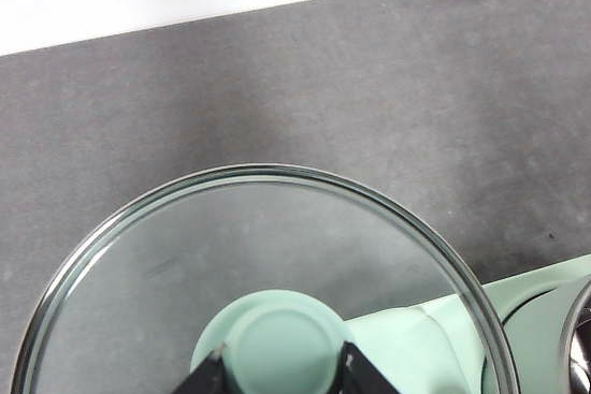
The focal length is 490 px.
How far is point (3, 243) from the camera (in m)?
0.380
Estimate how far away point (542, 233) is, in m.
0.416
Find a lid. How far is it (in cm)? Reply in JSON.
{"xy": [347, 266], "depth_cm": 37.6}
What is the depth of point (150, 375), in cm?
36.3
